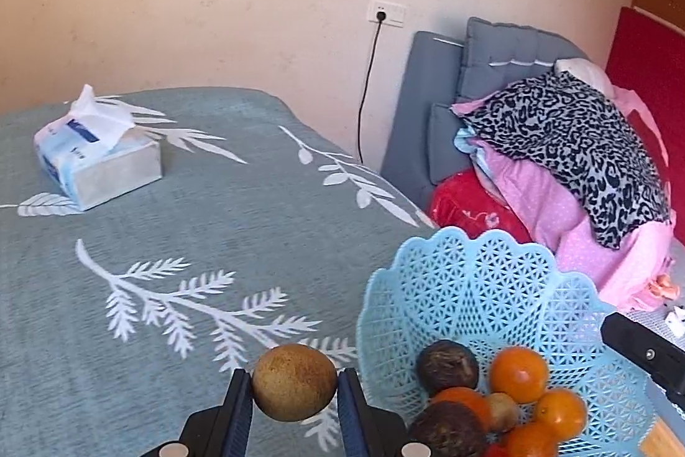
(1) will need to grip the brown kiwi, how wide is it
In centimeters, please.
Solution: That'd be about 2.7 cm.
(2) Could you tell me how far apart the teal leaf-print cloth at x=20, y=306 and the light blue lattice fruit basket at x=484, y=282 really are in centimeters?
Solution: Roughly 33.7 cm.
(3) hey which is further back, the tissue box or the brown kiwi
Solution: It's the tissue box.
